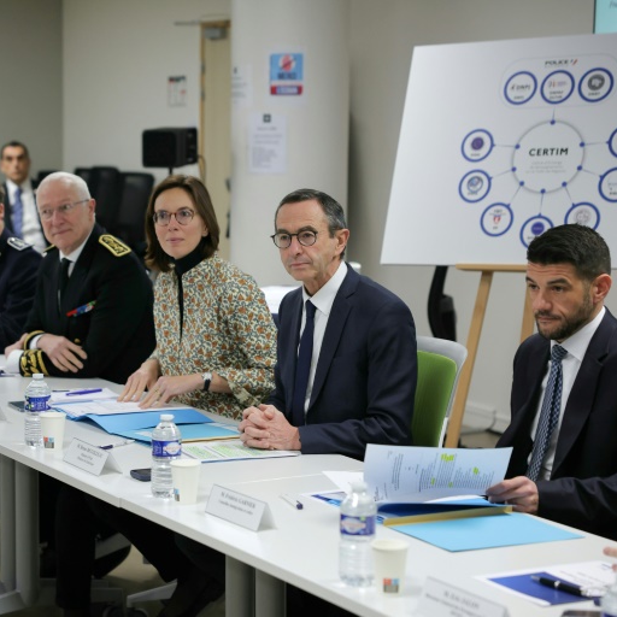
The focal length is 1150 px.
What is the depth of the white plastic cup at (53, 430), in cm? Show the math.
Opposite edges: (54, 410), (51, 449)
Physical size parallel to the image plane: about 10.1 cm
Apparent size = sqrt((54 - 51)^2 + (449 - 410)^2) = 39 px
Distance from the camera = focal length * physical size / apparent size = 1150 * 10.1 / 39 = 297.8 cm
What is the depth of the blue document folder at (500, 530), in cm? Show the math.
Opposite edges: (394, 527), (582, 537)
Physical size parallel to the image plane: about 36.3 cm
Apparent size = sqrt((582 - 394)^2 + (537 - 527)^2) = 188 px
Distance from the camera = focal length * physical size / apparent size = 1150 * 36.3 / 188 = 222.0 cm
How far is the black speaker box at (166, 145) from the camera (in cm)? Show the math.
Opposite edges: (141, 148), (197, 148)
Physical size parallel to the image plane: about 37.5 cm
Apparent size = 197 - 141 = 56 px
Distance from the camera = focal length * physical size / apparent size = 1150 * 37.5 / 56 = 770.1 cm
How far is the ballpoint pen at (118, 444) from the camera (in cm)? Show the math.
Opposite edges: (101, 448), (133, 440)
Physical size parallel to the image plane: about 8.6 cm
Apparent size = sqrt((133 - 101)^2 + (448 - 440)^2) = 33 px
Distance from the camera = focal length * physical size / apparent size = 1150 * 8.6 / 33 = 299.7 cm
